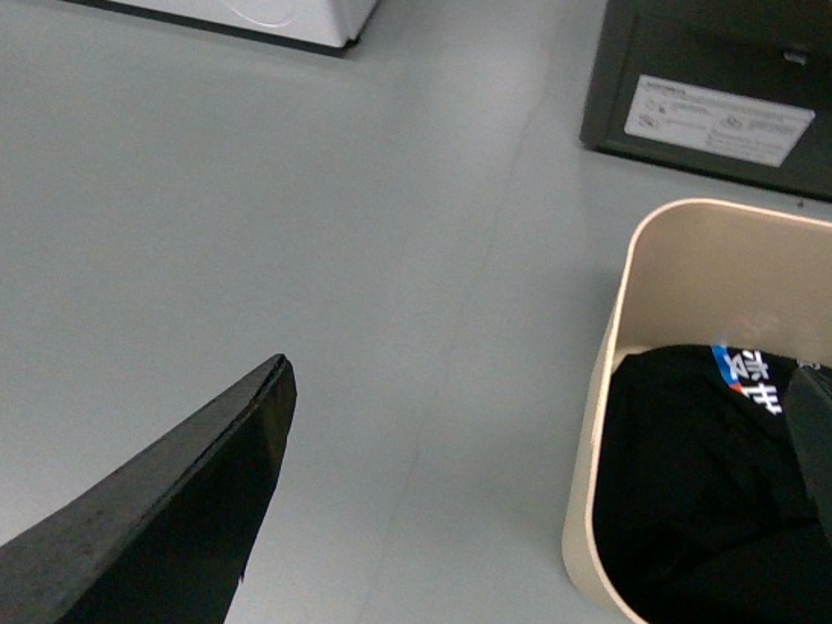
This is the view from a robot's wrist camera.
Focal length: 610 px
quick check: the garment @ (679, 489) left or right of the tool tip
Right, as far as I can tell.
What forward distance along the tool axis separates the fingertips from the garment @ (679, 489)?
About 23.6 centimetres, forward only.
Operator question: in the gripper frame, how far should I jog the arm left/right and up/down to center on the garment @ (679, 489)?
Go 14.3 centimetres right and 31.1 centimetres down.
